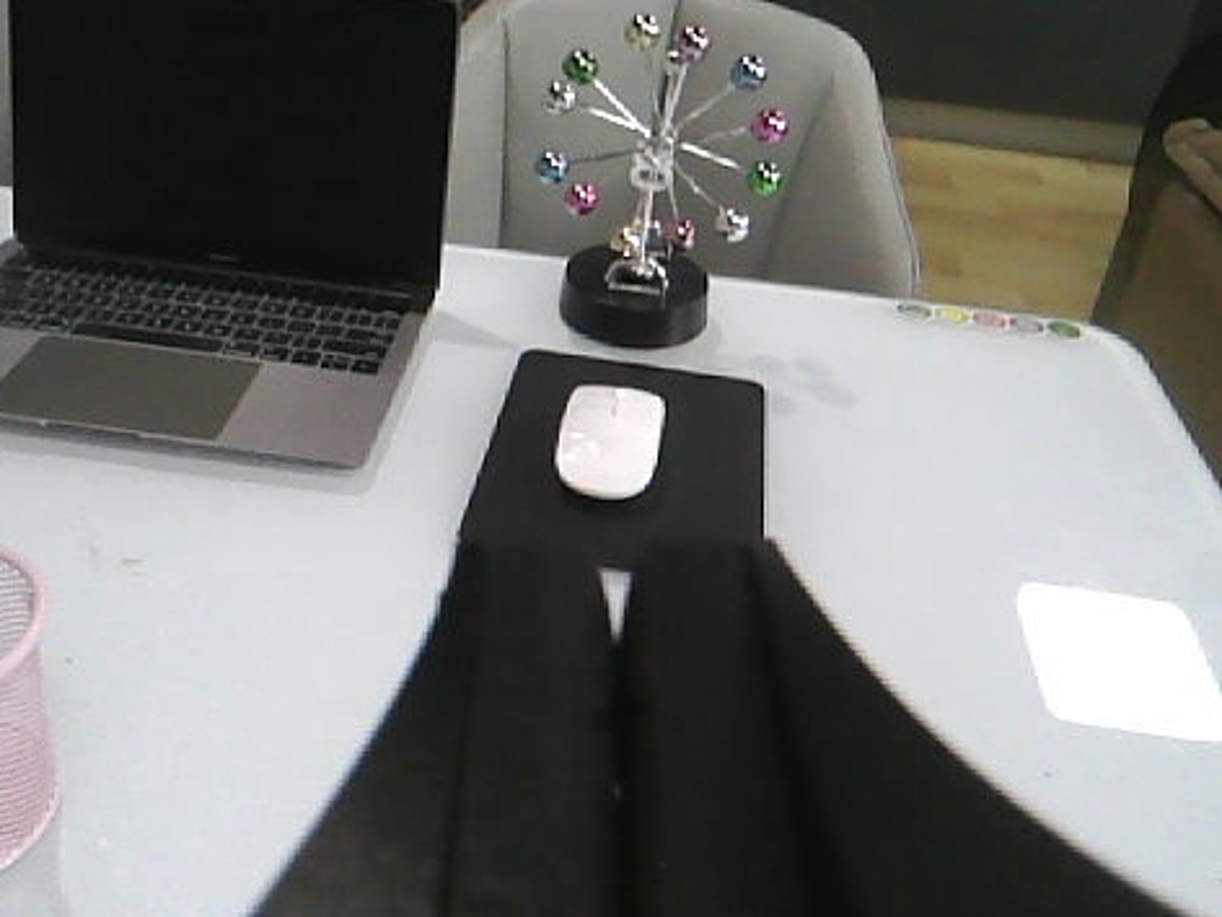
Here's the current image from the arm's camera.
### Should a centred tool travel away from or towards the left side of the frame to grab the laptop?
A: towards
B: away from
A: towards

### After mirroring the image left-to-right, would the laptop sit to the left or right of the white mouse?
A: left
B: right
B: right

